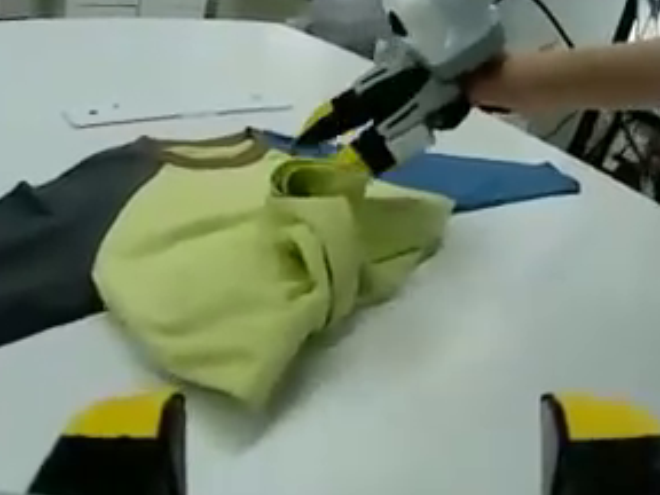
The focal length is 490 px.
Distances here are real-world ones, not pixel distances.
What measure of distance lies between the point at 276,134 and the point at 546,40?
15.699ft

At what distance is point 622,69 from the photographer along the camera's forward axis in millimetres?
276

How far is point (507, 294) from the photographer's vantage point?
364 mm

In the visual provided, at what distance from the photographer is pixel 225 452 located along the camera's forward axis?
0.666 ft

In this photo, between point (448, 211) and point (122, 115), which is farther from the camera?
point (122, 115)

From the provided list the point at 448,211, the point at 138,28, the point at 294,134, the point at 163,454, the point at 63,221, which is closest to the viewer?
the point at 163,454

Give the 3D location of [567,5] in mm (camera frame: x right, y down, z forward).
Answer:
(2402, -2408, 4019)

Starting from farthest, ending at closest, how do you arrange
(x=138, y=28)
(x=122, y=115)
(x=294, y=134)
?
1. (x=138, y=28)
2. (x=294, y=134)
3. (x=122, y=115)

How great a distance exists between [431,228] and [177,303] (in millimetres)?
223

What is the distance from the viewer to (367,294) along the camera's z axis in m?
0.320

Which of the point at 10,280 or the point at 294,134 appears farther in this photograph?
the point at 294,134

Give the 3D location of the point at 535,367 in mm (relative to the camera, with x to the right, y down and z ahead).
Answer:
(135, 83, 295)

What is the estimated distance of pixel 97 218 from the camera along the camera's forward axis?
1.035ft

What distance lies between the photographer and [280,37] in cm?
104.7

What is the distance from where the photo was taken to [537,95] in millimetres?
312

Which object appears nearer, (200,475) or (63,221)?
(200,475)

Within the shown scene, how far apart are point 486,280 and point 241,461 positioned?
250 mm

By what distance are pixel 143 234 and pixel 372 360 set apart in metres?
0.172

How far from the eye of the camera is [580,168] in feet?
2.402

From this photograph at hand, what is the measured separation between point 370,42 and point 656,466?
3066 millimetres

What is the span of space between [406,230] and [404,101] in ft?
0.331

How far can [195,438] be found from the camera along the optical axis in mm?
205

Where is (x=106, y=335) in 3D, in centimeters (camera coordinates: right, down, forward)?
(-12.1, 5.0, 24.0)
